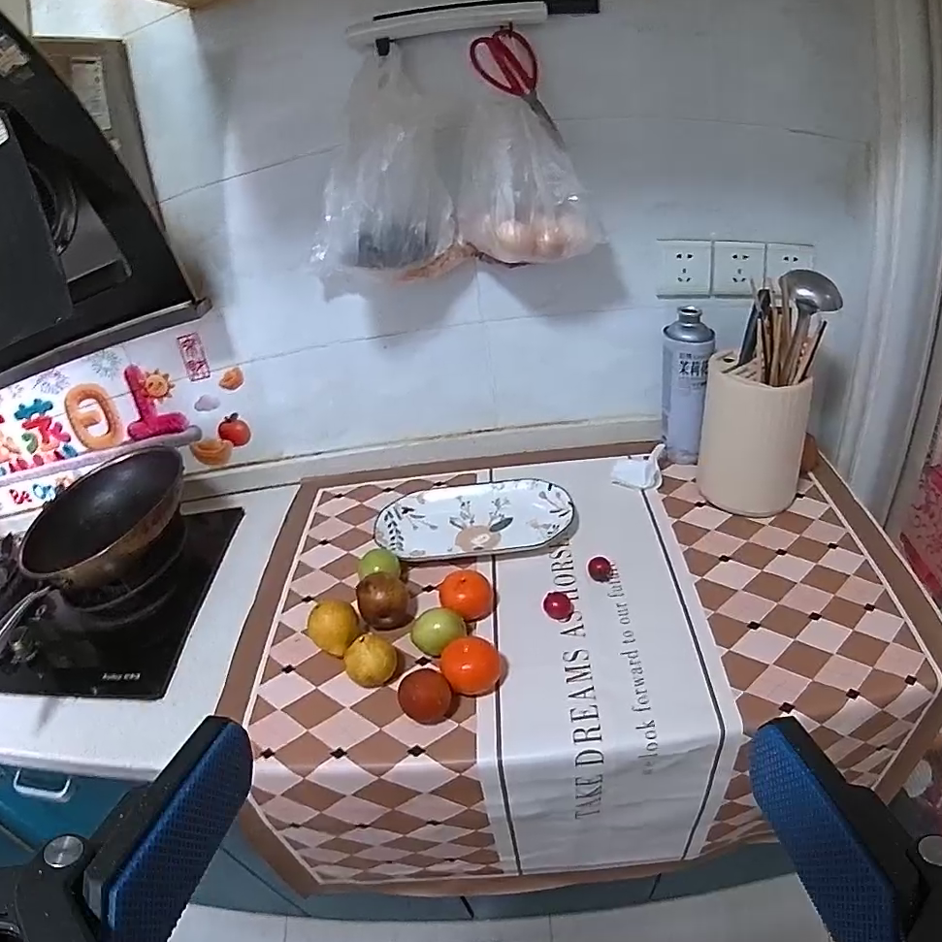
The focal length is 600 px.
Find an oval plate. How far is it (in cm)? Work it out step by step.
Position in the image: (491, 518)
Edges: (374, 531), (573, 509)
Apparent size = sqrt((573 - 374)**2 + (531 - 509)**2) = 200 px
Real size ~ 27.6 cm
Distance from the camera = focal length * real size / apparent size = 600 * 27.6 / 200 = 82.8 cm
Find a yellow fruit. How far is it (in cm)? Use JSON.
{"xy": [335, 628], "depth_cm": 66.0}
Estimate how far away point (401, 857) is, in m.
0.666
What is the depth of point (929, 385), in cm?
69.6
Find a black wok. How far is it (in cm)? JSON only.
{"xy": [108, 518], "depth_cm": 82.5}
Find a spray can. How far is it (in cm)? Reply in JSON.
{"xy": [685, 339], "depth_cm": 78.5}
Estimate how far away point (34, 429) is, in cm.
88.0
